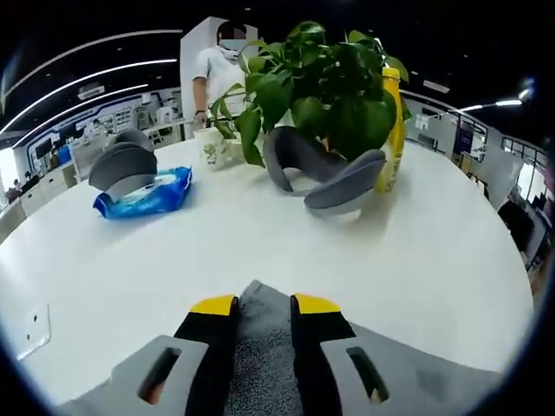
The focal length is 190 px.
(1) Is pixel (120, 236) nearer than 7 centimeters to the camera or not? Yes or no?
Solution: no
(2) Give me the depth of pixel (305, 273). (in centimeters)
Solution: 14.4 centimeters
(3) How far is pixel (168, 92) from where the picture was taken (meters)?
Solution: 4.071 meters
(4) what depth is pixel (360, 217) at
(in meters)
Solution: 0.215 meters
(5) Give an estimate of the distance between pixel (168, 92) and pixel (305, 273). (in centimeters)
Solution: 622.1 centimeters
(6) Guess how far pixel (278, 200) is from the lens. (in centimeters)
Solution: 24.8 centimeters
